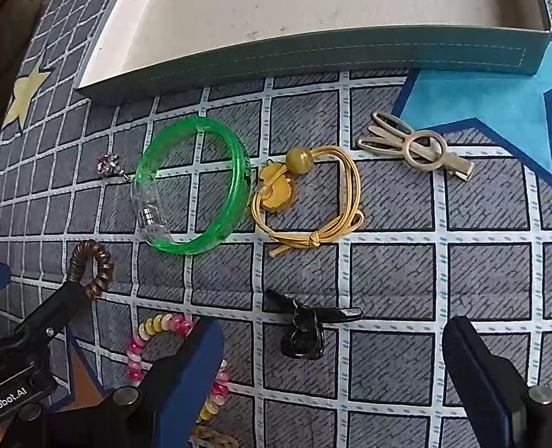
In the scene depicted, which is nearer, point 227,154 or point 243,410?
point 243,410

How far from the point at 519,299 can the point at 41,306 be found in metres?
0.241

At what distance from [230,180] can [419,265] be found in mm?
107

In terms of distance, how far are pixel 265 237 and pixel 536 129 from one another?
14.2cm

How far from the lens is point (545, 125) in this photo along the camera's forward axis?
0.422ft

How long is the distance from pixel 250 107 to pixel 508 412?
185 mm

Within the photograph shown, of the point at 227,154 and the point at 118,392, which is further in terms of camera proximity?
the point at 227,154

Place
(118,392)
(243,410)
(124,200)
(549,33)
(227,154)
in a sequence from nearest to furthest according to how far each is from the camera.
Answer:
(118,392) → (549,33) → (243,410) → (227,154) → (124,200)

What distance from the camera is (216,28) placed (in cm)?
21.5

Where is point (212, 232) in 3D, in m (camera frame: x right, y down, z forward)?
(-0.031, 0.004, 0.174)

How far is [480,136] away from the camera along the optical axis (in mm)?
142

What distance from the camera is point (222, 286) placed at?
18.4cm

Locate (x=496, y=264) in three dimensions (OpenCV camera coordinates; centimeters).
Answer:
(9.2, 1.7, 13.1)

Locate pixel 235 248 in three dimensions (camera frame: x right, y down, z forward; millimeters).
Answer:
(-21, 12, 184)

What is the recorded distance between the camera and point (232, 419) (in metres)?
0.171

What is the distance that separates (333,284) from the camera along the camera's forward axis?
0.160 metres

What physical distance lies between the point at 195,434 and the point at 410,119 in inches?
8.03

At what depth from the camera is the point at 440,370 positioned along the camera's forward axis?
0.442 ft

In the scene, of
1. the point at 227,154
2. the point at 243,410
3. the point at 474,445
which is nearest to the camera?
the point at 474,445

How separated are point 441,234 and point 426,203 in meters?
0.015

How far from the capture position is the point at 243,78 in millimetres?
199

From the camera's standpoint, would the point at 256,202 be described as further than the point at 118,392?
Yes

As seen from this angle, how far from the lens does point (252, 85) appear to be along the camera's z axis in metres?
0.198
